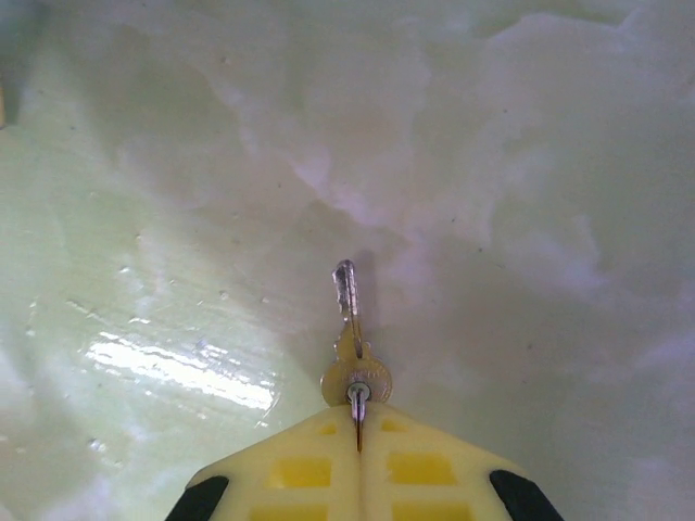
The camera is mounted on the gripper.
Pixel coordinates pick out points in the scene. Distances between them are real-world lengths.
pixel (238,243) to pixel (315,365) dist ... 3.3 centimeters
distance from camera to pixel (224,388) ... 10.1 centimeters
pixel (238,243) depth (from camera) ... 9.8 centimeters
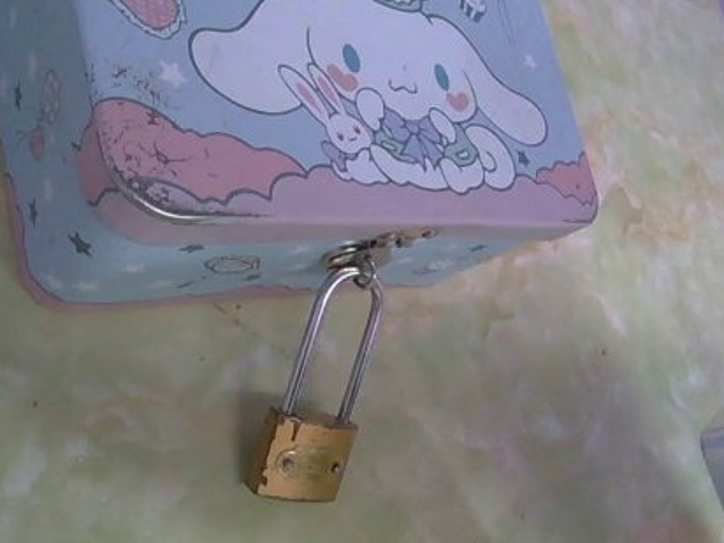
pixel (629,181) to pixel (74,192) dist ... 36.7 centimeters
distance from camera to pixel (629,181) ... 43.4 centimeters
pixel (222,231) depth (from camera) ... 14.6 centimeters
